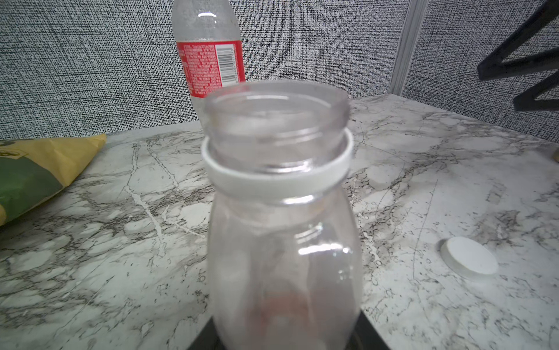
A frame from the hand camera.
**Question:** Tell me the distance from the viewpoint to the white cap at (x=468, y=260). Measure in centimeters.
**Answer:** 17 centimeters.

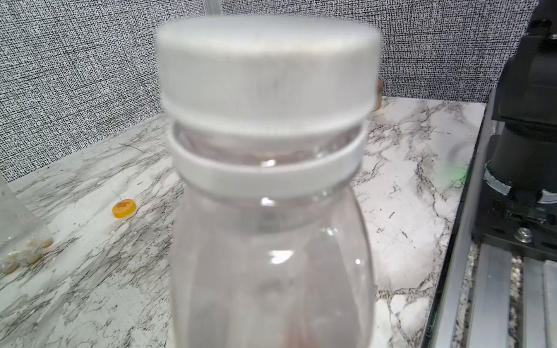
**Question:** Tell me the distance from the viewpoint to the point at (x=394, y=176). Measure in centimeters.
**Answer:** 35 centimeters.

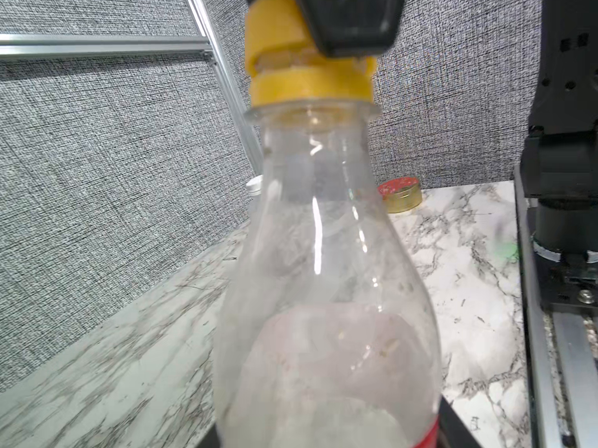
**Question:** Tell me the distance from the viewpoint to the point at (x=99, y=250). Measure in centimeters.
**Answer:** 62 centimeters.

